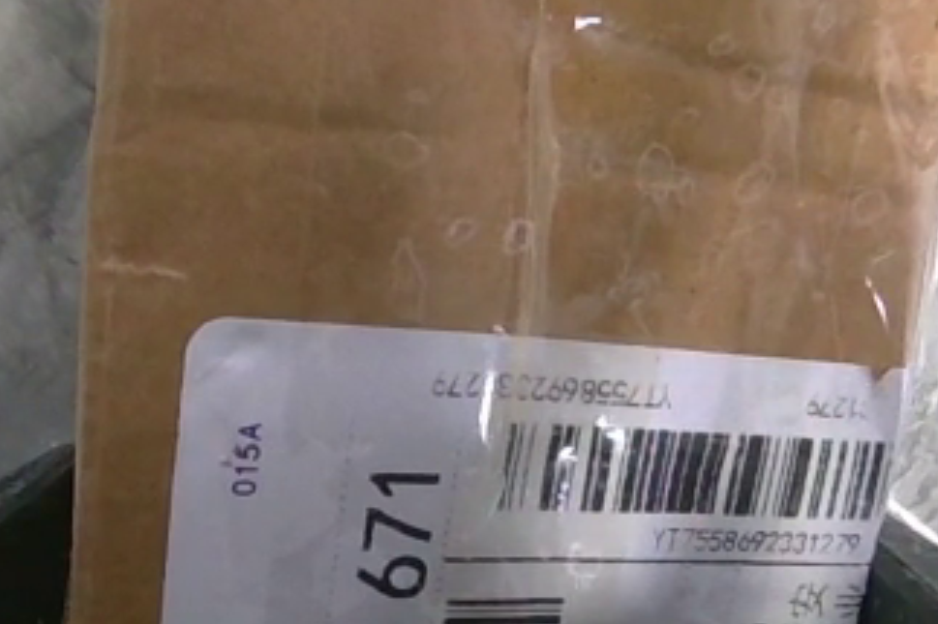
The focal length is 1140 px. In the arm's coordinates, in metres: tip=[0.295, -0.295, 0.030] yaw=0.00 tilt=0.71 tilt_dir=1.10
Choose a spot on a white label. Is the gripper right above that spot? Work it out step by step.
White label: pixel (512, 596)
Spot straight below the gripper: (433, 475)
Error right in the image ≈ -0.010 m, ignoring height (the point only appears right of the landing spot because of the viewpoint)
Error up in the image ≈ 0.011 m, ignoring height (the point only appears below the landing spot because of the viewpoint)
Image right, in the arm's axes = (cos(yaw), sin(yaw)) = (cos(0.00), sin(0.00)) = (1.000, 0.000)
Image up, in the arm's axes = (-sin(yaw), cos(yaw)) = (0.000, 1.000)
Move = error right · image right + error up · image up = -0.010 · (1.000, 0.000) + 0.011 · (0.000, 1.000) = (-0.010, 0.011) m
Target = tip + move = (0.295, -0.295) + (-0.010, 0.011) = (0.285, -0.284) m
Distance to move = √((-0.010)² + 0.011²) = 0.015 m
Lined up (within 0.02 m)? 0.015 < 0.02, so yes
